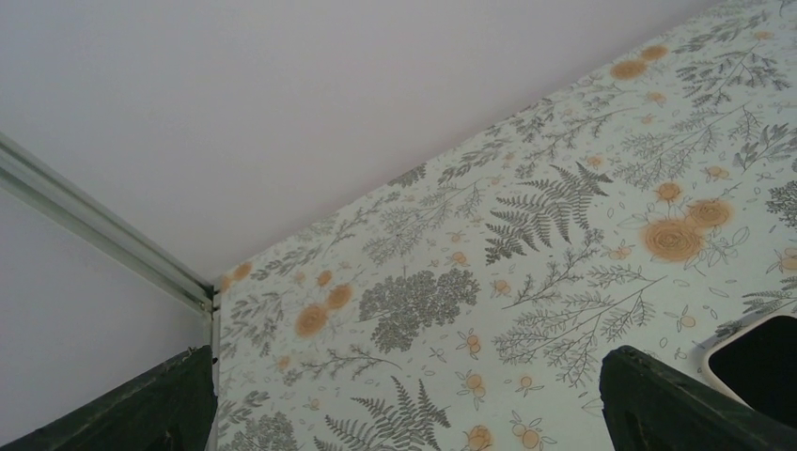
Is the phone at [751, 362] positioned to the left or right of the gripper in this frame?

right

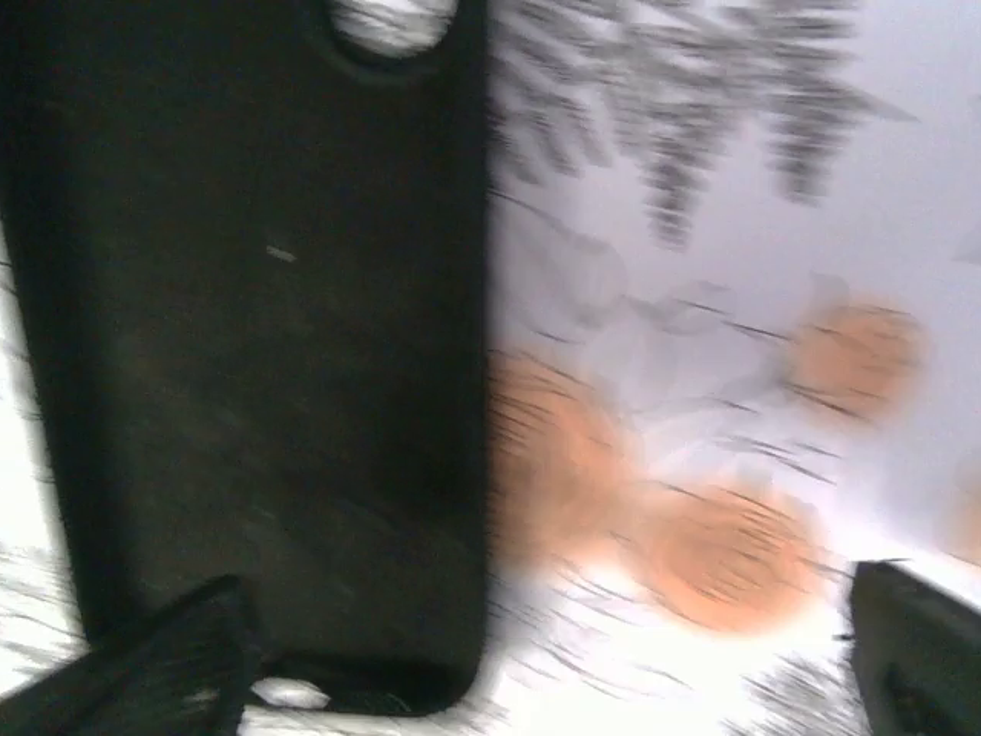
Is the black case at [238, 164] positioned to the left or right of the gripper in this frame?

left

